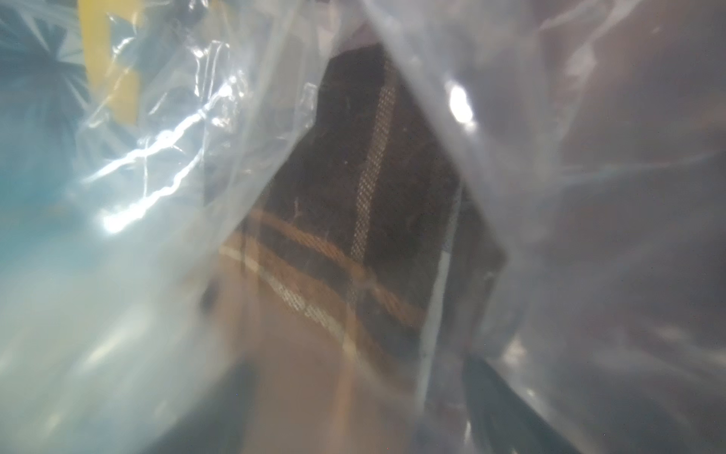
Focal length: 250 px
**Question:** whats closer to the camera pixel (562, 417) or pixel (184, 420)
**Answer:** pixel (184, 420)

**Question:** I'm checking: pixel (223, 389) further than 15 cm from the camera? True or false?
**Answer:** False.

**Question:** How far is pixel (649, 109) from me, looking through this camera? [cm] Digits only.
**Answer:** 8.7

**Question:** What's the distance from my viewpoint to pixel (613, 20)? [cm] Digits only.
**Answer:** 9.5

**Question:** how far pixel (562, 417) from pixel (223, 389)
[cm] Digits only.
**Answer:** 12.3

